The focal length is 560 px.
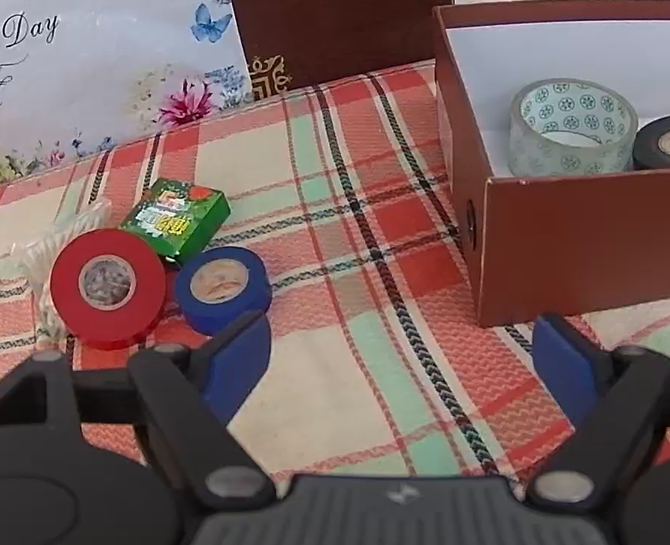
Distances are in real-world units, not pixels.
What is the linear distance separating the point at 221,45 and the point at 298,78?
3.07 inches

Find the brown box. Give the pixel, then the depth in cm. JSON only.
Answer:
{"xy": [659, 234], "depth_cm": 22.6}

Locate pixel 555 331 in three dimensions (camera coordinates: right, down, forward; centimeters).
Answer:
(5.0, 1.4, 12.0)

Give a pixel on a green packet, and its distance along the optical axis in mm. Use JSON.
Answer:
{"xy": [177, 218], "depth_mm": 351}

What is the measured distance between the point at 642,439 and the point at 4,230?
1.507ft

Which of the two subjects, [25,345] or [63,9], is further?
[63,9]

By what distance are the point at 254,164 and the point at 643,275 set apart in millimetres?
280

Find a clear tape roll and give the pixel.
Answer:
(571,127)

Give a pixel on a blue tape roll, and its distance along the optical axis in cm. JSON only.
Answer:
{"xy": [223, 289], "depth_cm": 31.0}

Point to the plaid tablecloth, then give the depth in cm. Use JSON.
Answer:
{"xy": [383, 234], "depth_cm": 34.3}

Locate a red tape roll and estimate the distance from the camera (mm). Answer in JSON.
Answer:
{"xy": [108, 289], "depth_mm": 305}

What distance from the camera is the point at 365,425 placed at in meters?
0.256

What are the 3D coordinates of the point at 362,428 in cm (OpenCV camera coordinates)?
(1.1, 7.4, 25.5)

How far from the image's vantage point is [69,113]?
1.474 ft

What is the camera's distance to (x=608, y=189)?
0.668 ft

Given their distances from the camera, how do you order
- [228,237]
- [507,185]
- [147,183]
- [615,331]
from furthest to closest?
[147,183] → [228,237] → [615,331] → [507,185]

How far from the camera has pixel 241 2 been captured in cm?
42.6

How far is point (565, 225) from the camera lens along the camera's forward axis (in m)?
0.222

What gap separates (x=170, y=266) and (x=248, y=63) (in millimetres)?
221

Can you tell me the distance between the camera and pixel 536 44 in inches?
13.05

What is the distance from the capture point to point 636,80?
0.348 meters

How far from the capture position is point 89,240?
313mm

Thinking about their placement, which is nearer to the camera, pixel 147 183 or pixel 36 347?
pixel 36 347
